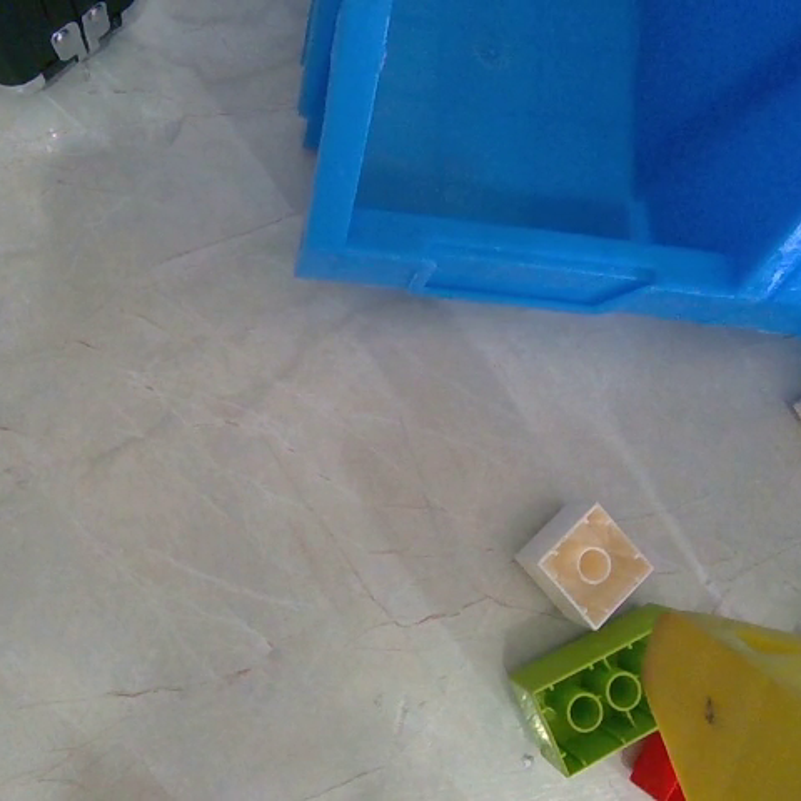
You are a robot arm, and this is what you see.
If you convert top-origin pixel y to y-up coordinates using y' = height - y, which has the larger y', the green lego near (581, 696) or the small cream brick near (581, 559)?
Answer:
the small cream brick
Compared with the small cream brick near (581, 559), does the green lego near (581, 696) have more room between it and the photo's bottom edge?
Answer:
no
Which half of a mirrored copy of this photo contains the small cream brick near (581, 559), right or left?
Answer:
left
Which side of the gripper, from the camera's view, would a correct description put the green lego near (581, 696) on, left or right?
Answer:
right
